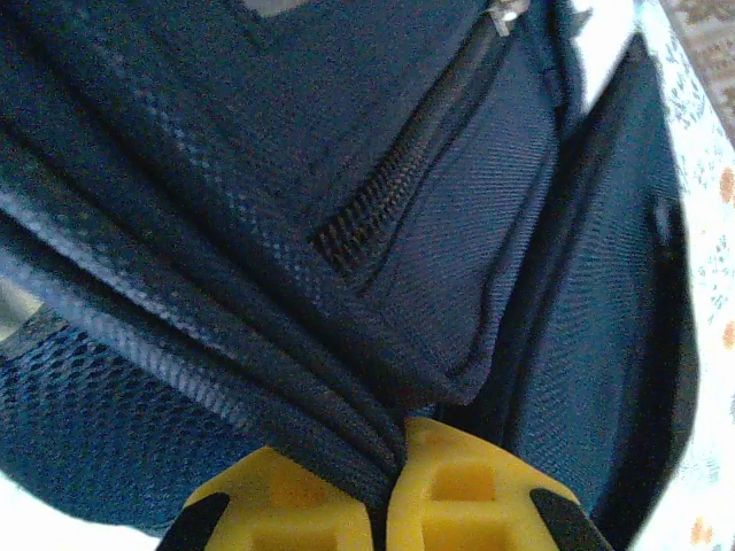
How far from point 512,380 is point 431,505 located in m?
0.105

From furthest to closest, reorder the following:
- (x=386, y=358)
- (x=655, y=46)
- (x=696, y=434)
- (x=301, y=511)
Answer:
1. (x=696, y=434)
2. (x=655, y=46)
3. (x=386, y=358)
4. (x=301, y=511)

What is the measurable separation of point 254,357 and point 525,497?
44 millimetres

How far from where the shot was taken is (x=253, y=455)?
0.245ft

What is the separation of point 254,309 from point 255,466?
0.026 metres

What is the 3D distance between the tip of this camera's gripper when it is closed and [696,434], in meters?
0.579

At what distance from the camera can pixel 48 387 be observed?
8.6cm

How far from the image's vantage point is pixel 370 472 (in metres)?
0.069

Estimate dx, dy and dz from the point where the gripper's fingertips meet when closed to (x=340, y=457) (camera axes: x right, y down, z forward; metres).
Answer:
(-0.006, -0.007, -0.026)

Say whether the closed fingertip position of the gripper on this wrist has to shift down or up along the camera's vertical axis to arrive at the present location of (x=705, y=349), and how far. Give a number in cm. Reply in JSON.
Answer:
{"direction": "down", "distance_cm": 4.9}

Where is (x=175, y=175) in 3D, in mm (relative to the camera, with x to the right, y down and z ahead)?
(-29, -15, 66)

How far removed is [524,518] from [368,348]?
3.7 centimetres

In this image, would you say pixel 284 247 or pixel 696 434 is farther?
pixel 696 434

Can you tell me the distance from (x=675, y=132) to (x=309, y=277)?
479 mm

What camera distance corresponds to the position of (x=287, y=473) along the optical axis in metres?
0.071

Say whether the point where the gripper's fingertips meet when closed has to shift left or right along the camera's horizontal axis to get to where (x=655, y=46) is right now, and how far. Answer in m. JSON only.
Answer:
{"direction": "right", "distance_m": 0.249}

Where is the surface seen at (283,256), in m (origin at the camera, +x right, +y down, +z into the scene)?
(-0.014, -0.003, 0.072)

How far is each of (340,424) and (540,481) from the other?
0.031 metres

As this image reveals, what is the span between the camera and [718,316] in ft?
1.686

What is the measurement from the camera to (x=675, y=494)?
0.495 meters

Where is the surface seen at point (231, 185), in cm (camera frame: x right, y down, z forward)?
(-2.1, -1.4, 6.8)

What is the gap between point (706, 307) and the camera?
0.496 m

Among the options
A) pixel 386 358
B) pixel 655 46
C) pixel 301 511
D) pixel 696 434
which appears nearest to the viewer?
pixel 301 511

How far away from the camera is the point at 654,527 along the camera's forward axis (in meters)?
0.473

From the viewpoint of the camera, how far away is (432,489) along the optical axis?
0.065 m

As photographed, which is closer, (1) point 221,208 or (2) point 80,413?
(1) point 221,208
